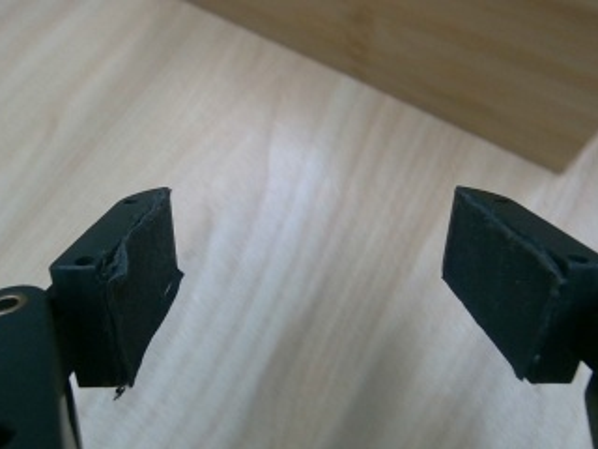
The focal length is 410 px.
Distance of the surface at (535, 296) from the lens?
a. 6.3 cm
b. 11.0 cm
a
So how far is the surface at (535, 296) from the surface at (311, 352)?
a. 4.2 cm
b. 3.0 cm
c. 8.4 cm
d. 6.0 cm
c
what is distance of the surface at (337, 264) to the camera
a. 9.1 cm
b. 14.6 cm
b
